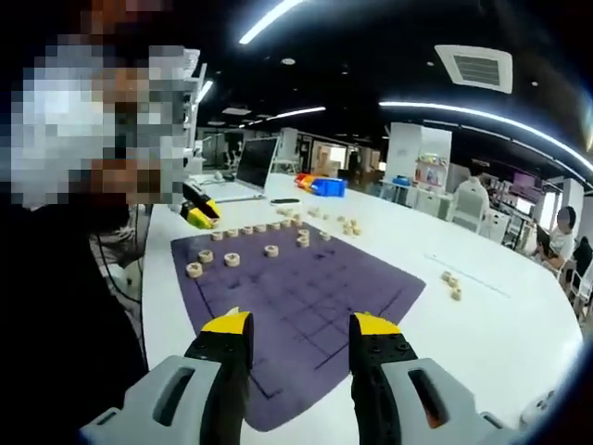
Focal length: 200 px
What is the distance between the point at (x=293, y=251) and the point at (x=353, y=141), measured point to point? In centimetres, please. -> Approx. 557.6 cm
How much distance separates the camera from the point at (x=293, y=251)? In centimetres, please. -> Approx. 39.2 cm
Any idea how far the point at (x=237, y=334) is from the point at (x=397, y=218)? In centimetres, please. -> Approx. 80.3 cm
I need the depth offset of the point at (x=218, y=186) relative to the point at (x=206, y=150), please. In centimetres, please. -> Approx. -408.2 cm
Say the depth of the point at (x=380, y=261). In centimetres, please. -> Approx. 38.2 cm
